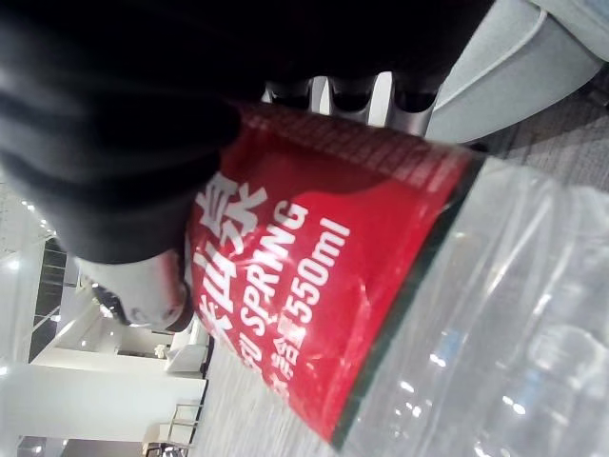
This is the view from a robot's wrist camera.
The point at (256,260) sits 7 centimetres from the camera.
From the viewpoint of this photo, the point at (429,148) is 7 centimetres away.
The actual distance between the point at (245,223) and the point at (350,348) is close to 4 centimetres.
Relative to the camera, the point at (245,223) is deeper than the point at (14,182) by 2 centimetres.
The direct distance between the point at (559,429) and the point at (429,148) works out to 6 centimetres.
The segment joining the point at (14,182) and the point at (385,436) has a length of 9 centimetres.
